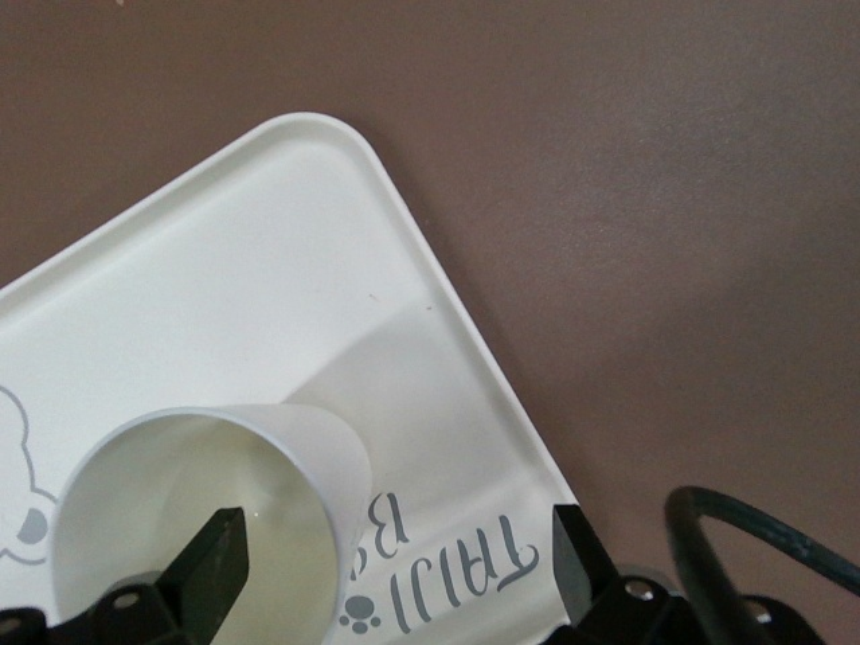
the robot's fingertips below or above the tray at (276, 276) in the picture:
below
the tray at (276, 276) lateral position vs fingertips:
52 millimetres to the left
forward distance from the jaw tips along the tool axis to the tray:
55 millimetres
